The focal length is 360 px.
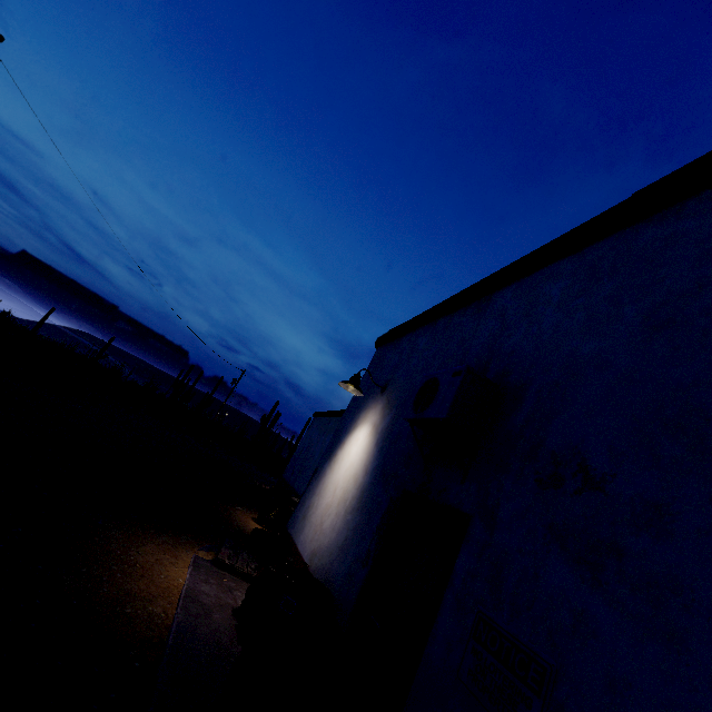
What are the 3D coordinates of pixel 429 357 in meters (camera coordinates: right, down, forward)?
(1.05, 0.02, 5.06)

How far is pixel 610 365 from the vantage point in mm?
2361

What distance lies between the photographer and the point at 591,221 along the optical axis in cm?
328

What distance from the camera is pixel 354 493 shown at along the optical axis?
480 centimetres

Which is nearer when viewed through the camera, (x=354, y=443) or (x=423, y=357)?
(x=423, y=357)

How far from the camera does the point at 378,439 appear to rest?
506 cm

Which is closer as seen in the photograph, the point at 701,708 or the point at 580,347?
the point at 701,708

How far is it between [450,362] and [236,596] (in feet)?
14.1

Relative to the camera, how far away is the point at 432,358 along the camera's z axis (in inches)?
196

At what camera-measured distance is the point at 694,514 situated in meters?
1.56

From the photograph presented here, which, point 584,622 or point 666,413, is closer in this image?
point 584,622

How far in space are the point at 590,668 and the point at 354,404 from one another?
564cm

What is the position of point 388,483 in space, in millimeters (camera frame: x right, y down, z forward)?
(380, 1475, 4121)

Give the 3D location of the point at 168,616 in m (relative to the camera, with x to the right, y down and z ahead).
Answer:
(-1.95, 2.72, 3.71)

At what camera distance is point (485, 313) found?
14.2ft

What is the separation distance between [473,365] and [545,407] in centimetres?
128

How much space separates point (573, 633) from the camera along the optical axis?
67.6 inches

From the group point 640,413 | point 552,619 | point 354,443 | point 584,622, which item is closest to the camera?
point 584,622

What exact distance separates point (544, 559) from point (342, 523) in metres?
3.06

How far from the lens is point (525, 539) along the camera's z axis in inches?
87.1

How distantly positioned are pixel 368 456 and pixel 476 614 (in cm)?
290

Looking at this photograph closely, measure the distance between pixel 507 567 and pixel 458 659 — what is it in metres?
0.62

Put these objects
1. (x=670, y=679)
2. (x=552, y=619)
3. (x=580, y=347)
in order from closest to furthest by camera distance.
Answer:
(x=670, y=679)
(x=552, y=619)
(x=580, y=347)
